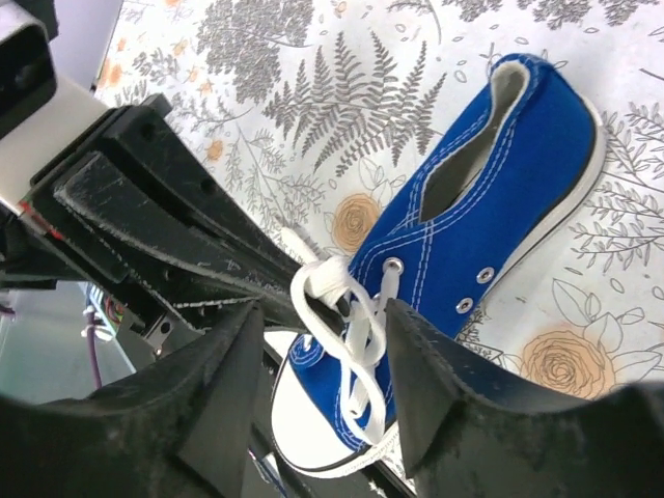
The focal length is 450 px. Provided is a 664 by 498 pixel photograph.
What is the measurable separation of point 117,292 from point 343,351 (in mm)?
108

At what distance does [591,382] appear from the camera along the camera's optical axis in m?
0.207

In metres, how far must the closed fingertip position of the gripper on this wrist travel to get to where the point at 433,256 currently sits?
0.069

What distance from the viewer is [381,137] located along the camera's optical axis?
292mm

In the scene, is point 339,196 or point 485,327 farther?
point 339,196

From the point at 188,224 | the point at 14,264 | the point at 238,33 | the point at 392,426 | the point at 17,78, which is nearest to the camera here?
the point at 17,78

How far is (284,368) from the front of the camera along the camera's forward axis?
0.921ft

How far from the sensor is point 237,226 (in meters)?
0.191

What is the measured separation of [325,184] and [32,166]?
184 mm

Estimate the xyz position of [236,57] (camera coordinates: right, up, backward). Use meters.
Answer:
(-0.085, 0.169, -0.396)

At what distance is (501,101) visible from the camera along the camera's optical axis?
0.576ft

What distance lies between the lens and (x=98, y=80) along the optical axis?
618 mm

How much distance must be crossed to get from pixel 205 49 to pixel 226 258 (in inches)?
12.64

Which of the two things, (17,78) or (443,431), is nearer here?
(443,431)

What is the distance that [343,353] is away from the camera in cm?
19.0

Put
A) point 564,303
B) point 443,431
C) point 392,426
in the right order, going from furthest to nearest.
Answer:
point 392,426, point 564,303, point 443,431

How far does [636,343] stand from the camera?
19.7 centimetres

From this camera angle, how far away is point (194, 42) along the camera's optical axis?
0.441 metres

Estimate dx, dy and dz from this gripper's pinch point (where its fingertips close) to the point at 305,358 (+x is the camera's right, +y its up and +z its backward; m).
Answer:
(-0.012, -0.043, -0.108)

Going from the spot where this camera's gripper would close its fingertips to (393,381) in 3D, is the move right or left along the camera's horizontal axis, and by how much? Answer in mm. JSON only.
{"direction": "right", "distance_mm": 23}

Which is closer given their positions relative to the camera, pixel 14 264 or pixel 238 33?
pixel 14 264

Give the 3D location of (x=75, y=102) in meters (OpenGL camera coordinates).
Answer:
(-0.105, 0.060, -0.182)

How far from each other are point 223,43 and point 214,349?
0.384m

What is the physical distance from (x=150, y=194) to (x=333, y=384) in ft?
0.440

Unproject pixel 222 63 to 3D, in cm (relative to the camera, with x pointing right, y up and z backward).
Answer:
(-10.0, 16.9, -40.7)

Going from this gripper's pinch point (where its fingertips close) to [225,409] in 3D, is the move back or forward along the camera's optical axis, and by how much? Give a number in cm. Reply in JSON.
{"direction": "back", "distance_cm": 4.9}
